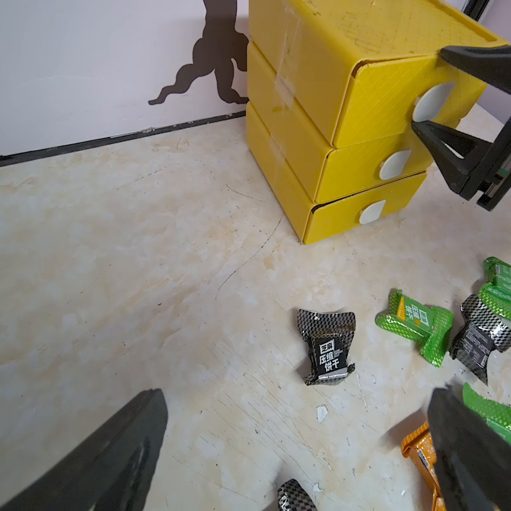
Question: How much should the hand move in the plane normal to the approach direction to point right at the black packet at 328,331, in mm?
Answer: right: 42 millimeters and down: 136 millimeters

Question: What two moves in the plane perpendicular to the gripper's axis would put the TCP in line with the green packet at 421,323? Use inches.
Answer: right: 6.0 inches and down: 5.4 inches

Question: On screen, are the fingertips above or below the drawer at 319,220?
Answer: below

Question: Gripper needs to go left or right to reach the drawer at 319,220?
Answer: right

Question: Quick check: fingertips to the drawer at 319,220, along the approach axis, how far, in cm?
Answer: 25.3 centimeters

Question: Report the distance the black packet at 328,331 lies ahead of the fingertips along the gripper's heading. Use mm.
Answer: 181 millimeters

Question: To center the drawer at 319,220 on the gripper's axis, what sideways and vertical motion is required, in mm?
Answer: right: 35 millimeters and down: 42 millimeters

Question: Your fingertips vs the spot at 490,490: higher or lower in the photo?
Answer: higher

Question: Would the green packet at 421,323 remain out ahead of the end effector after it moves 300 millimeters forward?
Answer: no

